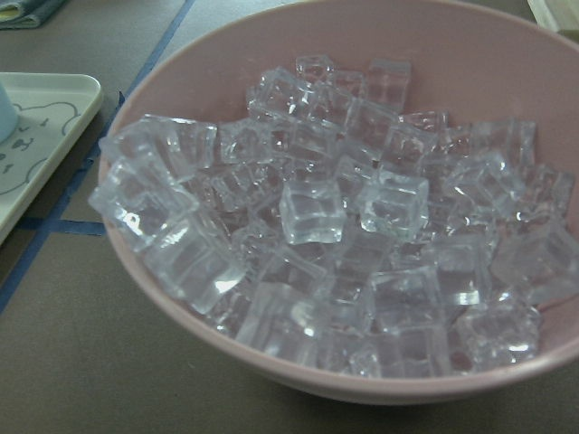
Who's farther from the camera here, the spot at pixel (x=512, y=273) or the spot at pixel (x=465, y=347)?
The spot at pixel (x=512, y=273)
Say which is more distant from the camera: the spot at pixel (x=296, y=34) or the spot at pixel (x=245, y=249).
The spot at pixel (x=296, y=34)
How much farther off is the spot at pixel (x=314, y=108) than the spot at pixel (x=446, y=265)?
58 millimeters
